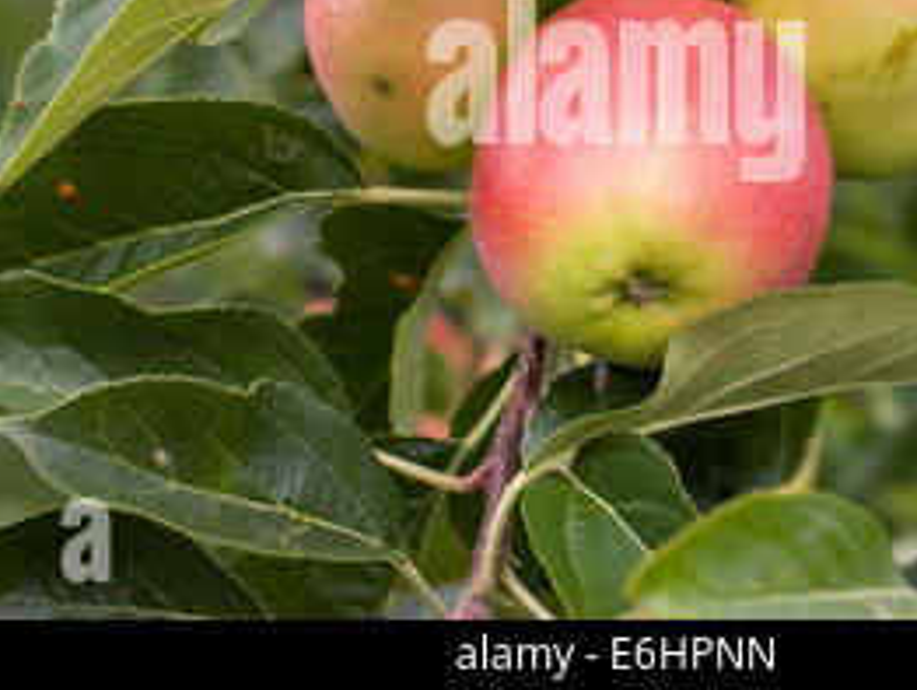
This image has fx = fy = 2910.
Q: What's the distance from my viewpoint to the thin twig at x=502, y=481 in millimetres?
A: 570 mm
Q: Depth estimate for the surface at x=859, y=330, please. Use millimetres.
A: 518 mm
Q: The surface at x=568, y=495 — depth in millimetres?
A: 532 mm
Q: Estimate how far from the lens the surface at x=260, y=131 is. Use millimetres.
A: 603 mm
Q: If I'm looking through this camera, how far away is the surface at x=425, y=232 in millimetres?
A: 631 mm
